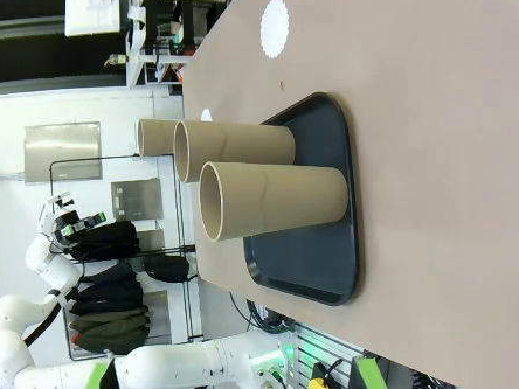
Q: Which is nearer in depth, the cups at pixel (274, 202) or the bare coaster at pixel (276, 28)?
A: the cups
Q: Tell me if the cups at pixel (274, 202) is wider than 100 mm.
A: no
Q: Compute the real length of the cups at pixel (274, 202). In mm, please.
A: 174 mm
